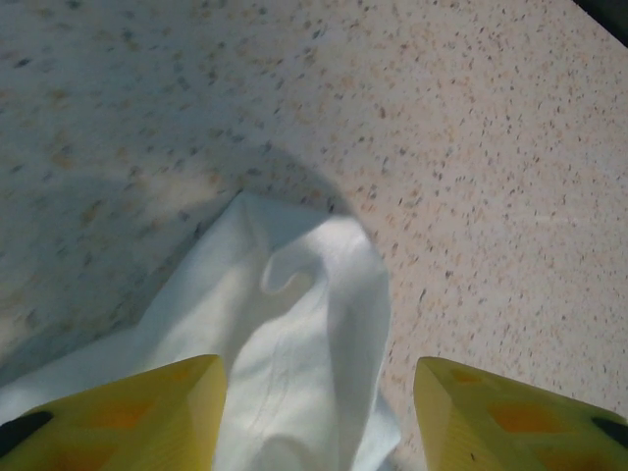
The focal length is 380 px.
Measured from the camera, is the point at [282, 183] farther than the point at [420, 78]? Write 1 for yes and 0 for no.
0
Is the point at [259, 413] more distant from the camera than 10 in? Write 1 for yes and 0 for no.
0
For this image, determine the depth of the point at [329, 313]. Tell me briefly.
It's roughly 5.8 in from the lens.
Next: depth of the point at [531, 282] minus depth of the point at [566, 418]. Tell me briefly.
The point at [531, 282] sits 5.9 in further back.
